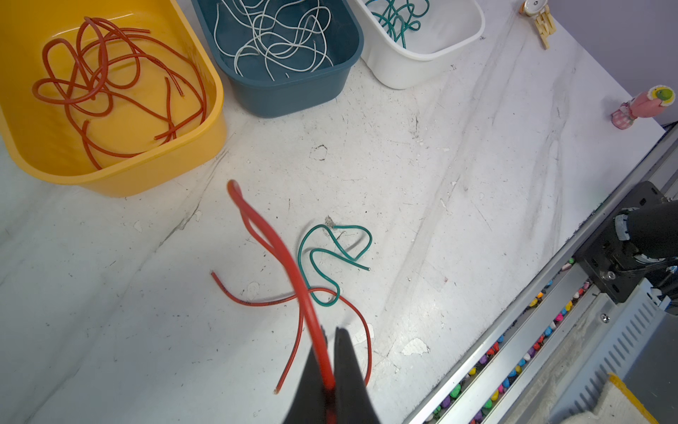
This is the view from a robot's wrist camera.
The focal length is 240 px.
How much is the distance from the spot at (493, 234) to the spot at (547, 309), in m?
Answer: Around 0.102 m
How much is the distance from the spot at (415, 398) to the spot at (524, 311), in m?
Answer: Around 0.164 m
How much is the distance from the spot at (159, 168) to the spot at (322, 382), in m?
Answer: Around 0.232 m
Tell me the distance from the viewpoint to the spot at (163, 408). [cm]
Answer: Around 20.1 cm
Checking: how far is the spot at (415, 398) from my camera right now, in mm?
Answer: Around 233 mm
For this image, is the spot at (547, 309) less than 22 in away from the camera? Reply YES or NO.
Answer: YES
